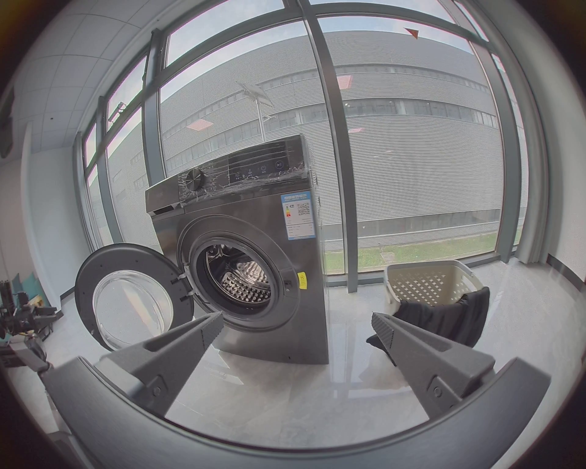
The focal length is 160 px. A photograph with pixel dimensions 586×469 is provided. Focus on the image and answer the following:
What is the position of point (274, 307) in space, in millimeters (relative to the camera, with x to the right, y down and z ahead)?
(-60, 231, 472)

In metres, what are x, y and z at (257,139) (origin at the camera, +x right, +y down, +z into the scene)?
(-0.230, -0.606, 0.905)

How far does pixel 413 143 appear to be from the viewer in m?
0.735

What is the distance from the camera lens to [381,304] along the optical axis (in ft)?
2.704

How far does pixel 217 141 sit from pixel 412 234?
149.7 centimetres

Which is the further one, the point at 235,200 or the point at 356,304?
the point at 356,304

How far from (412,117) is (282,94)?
0.813m

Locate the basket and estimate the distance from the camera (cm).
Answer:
(434, 283), 55.8 cm

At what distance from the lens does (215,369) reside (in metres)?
0.567

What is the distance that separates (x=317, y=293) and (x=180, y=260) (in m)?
0.484

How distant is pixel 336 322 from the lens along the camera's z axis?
777 millimetres

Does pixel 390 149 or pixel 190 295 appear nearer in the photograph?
pixel 190 295

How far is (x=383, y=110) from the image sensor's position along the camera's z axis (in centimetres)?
70.4

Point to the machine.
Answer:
(244, 262)

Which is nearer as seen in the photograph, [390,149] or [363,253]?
[390,149]

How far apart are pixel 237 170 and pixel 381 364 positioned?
33.95 inches

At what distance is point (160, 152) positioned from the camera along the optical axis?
1.036 meters

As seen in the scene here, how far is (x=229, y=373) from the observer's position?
55.1cm

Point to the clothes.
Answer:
(449, 320)

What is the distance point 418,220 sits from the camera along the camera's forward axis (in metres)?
0.888
